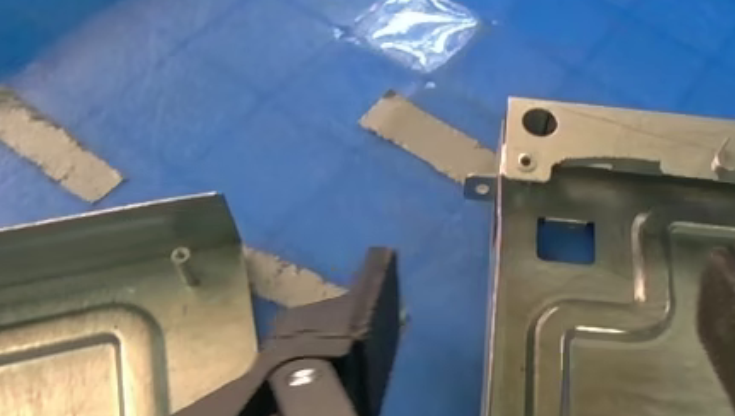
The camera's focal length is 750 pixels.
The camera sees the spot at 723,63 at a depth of 26 centimetres.
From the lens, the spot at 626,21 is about 28 centimetres away.
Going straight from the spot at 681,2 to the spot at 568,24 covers 5 centimetres.
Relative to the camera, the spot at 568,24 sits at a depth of 28 centimetres.
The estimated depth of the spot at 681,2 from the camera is 28 centimetres.
